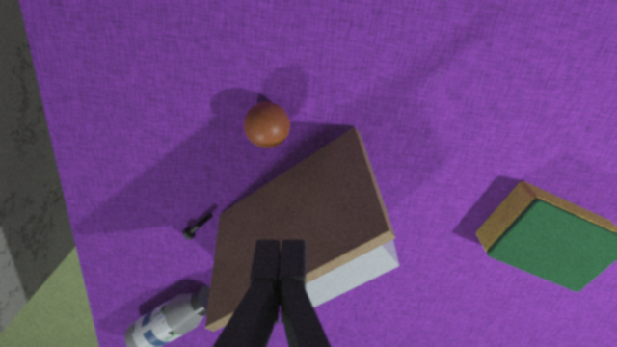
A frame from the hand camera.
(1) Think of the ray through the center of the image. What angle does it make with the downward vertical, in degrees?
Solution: 30
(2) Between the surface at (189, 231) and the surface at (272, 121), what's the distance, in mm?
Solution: 172
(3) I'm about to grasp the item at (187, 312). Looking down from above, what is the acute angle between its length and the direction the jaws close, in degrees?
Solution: 38
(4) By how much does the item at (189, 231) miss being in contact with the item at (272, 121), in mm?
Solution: 106
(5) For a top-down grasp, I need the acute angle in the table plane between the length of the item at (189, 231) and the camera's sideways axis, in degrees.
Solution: 43
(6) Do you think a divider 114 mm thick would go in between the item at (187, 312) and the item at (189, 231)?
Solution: No
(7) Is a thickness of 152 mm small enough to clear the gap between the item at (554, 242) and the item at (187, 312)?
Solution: Yes
